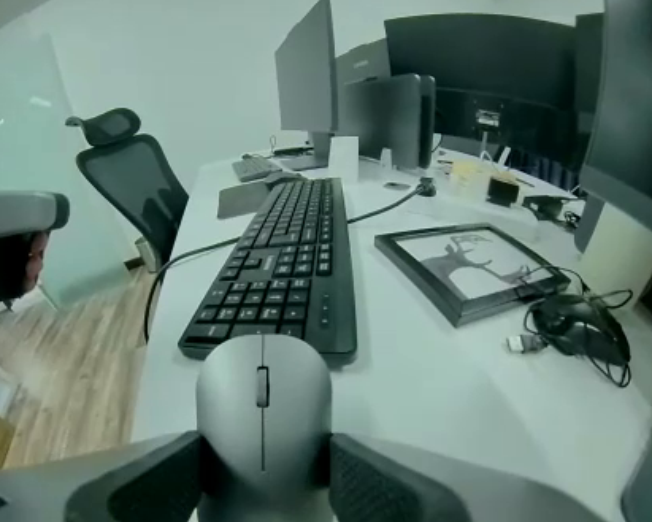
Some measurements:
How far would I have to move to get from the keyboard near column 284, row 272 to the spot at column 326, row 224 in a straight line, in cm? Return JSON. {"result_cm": 10.9}
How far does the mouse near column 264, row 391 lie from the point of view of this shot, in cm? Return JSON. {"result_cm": 8.0}
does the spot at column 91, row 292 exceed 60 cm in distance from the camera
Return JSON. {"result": true}
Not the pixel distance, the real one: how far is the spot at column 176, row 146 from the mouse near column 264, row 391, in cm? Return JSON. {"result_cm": 200.6}
